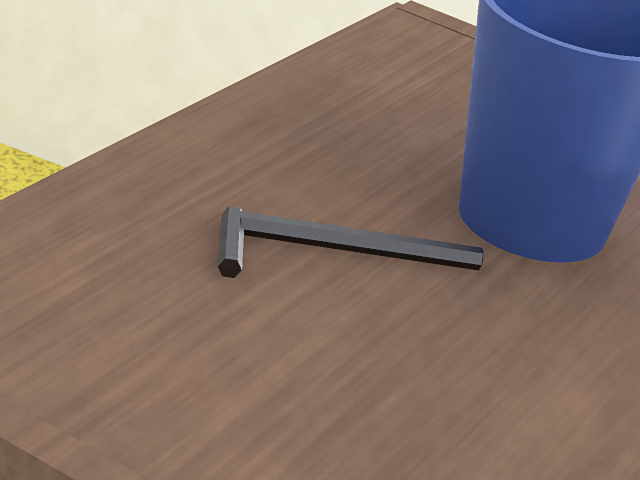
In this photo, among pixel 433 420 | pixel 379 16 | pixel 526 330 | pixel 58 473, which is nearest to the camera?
pixel 58 473

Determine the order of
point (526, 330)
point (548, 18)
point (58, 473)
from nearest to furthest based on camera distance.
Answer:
point (58, 473)
point (526, 330)
point (548, 18)

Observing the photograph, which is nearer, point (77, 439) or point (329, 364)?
point (77, 439)

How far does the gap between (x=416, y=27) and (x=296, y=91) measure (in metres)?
0.092

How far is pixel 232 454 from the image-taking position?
0.415 m

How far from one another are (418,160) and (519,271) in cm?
7.1

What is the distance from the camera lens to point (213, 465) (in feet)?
1.345

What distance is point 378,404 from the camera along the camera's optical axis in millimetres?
445

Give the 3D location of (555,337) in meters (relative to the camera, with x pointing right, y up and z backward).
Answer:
(0.069, -0.029, -0.490)

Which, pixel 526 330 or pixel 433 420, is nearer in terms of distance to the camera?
pixel 433 420

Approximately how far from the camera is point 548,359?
479 millimetres

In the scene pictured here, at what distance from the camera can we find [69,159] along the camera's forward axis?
3489 mm

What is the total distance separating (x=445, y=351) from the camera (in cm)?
47.3

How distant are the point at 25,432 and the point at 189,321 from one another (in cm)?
7.0

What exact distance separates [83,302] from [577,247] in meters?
0.162

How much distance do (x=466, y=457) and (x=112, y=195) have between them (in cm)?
14.9

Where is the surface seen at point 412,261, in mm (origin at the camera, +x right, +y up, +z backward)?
(28, -7, -513)

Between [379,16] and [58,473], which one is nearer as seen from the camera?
[58,473]

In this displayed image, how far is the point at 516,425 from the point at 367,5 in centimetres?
267.3

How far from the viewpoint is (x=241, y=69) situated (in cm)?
323.7

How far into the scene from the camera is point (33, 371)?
1.409 feet

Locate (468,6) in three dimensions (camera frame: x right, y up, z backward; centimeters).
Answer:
(26.7, 42.0, -300.0)

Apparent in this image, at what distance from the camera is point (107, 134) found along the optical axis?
3.425m
